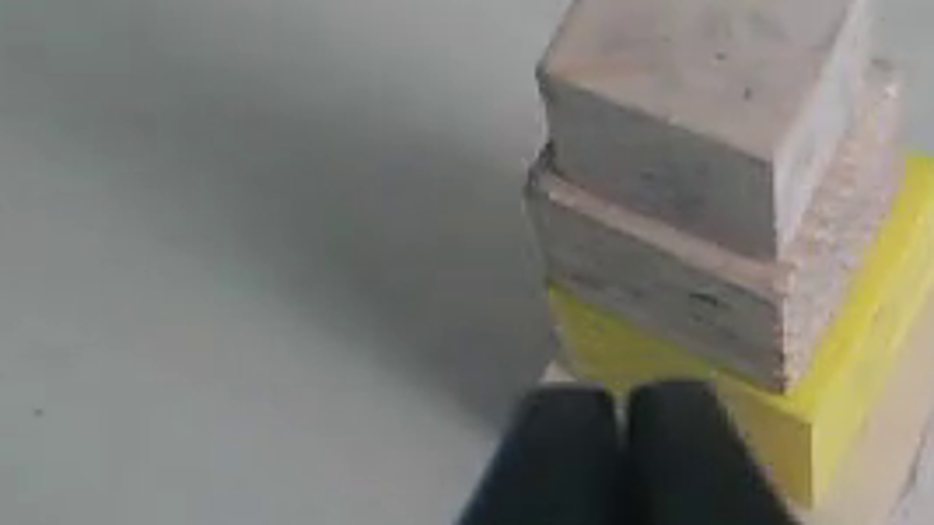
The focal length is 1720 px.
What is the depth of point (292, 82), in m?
0.541
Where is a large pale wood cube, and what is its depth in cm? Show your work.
Position in the image: (701, 68)
Edge pixels: (571, 14), (848, 122)
Span in pixels = √((848 - 571)² + (122 - 14)²) = 297 px
True span ≈ 4.9 cm
Depth = focal length × true span / span in pixels = 1720 × 4.9 / 297 = 28.4 cm
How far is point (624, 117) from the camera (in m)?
0.264
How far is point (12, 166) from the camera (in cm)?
54.2
